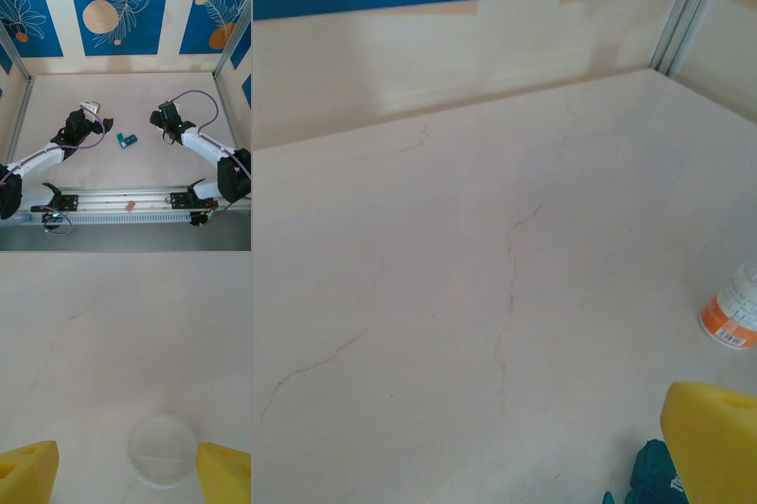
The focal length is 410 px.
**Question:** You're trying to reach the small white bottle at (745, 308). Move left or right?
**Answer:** right

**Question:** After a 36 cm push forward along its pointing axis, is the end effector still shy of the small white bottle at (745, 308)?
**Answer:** no

